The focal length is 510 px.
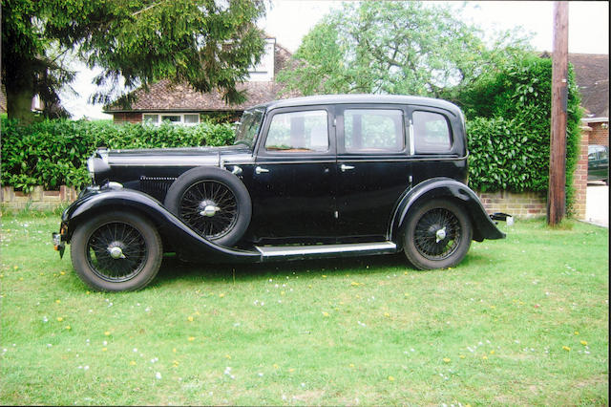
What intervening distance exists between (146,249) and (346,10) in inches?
466

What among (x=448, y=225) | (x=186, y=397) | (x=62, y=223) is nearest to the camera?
(x=186, y=397)

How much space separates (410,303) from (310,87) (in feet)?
39.2

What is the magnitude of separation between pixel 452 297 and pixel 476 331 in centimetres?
88

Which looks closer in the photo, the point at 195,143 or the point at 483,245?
the point at 483,245

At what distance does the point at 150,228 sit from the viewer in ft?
16.4

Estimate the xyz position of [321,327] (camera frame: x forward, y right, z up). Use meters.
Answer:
(4.19, 0.13, -1.01)

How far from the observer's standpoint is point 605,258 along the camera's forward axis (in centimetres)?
685

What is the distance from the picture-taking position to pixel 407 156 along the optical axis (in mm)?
5918

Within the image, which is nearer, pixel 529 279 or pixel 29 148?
pixel 529 279

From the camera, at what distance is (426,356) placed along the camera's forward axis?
364 cm

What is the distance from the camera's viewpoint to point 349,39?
15.0 metres

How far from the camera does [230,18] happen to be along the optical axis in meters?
10.7

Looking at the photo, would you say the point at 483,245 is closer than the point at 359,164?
No

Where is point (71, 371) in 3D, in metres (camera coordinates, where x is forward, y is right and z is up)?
(3.22, -1.47, -1.05)

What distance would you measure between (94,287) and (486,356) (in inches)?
140

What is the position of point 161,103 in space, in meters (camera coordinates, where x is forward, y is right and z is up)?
(22.84, -6.39, 4.44)

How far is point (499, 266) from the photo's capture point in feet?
20.7

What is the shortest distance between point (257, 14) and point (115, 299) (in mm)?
8345

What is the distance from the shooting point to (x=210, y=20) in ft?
35.1

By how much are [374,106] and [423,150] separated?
2.54 feet

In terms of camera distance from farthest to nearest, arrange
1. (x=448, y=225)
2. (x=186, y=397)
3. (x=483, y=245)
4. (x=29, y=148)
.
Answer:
(x=29, y=148)
(x=483, y=245)
(x=448, y=225)
(x=186, y=397)

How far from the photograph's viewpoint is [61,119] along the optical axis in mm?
10055
